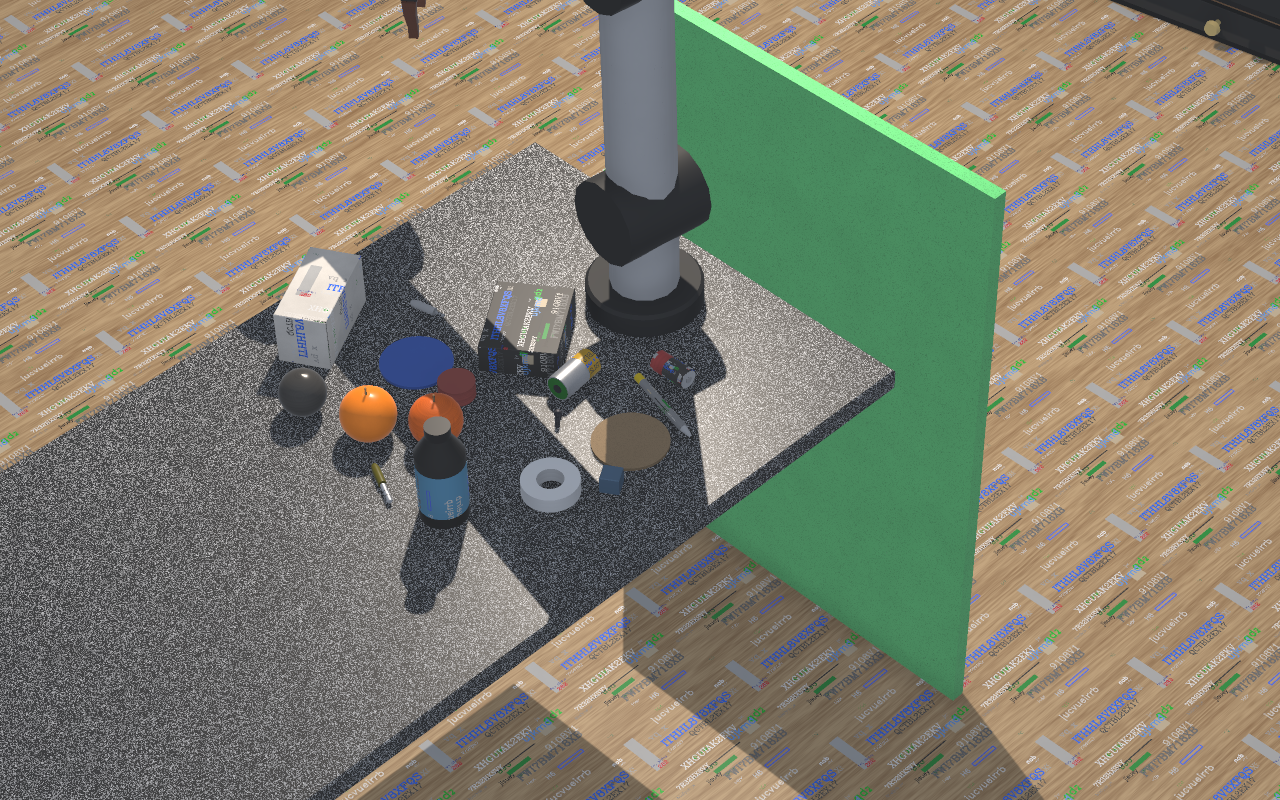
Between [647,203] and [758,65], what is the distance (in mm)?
313

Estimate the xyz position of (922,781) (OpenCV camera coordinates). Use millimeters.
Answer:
(375, 507, 3938)

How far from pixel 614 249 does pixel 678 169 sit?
0.119m

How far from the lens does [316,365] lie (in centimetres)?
349.9

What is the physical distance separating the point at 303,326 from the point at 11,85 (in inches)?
71.23

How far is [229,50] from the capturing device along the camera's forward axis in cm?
513.4

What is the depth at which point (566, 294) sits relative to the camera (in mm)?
3526

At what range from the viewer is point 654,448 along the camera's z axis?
338.6cm

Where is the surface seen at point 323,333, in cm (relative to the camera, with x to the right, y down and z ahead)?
(-36.9, -7.8, 345.8)

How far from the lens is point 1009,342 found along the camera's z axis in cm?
455.8

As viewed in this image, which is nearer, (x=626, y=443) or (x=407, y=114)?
(x=626, y=443)

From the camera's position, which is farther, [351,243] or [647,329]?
[351,243]

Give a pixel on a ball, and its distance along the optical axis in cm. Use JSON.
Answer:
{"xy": [302, 392], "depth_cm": 340.0}

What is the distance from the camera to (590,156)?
4.905 meters

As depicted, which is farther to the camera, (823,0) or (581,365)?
(823,0)

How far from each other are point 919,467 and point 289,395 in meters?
0.870

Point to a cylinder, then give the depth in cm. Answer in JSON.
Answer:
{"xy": [458, 385], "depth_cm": 344.3}

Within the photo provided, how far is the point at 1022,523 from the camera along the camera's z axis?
4.278m

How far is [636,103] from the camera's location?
10.900 ft
